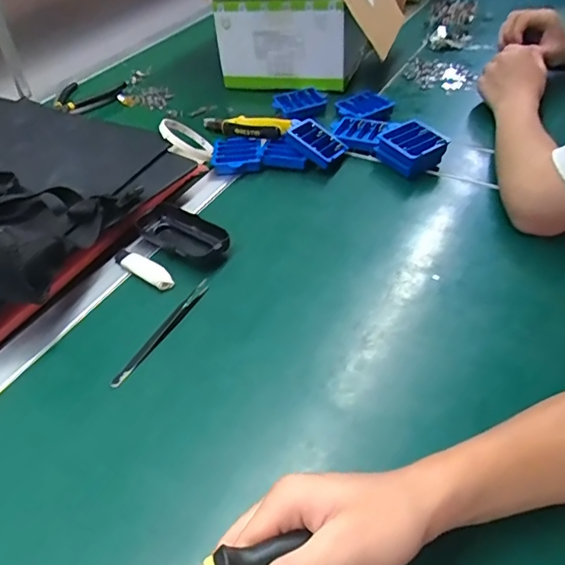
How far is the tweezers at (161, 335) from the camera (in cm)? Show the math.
Edge pixels: (208, 281), (111, 387)
Real size across the line of sight ≈ 13.7 cm
Apparent size = √((208 - 111)² + (387 - 281)²) = 144 px
Focal length ≈ 490 px
Depth = focal length × real size / apparent size = 490 × 13.7 / 144 = 46.6 cm
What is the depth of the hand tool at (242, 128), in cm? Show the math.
Edge pixels: (203, 124), (289, 129)
Real size across the line of sight ≈ 12.5 cm
Apparent size = √((289 - 203)² + (129 - 124)²) = 86 px
Depth = focal length × real size / apparent size = 490 × 12.5 / 86 = 71.2 cm
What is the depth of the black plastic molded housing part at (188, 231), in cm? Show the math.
Edge pixels: (142, 217), (224, 258)
Real size across the line of sight ≈ 10.4 cm
Apparent size = √((224 - 142)² + (258 - 217)²) = 92 px
Depth = focal length × real size / apparent size = 490 × 10.4 / 92 = 55.4 cm
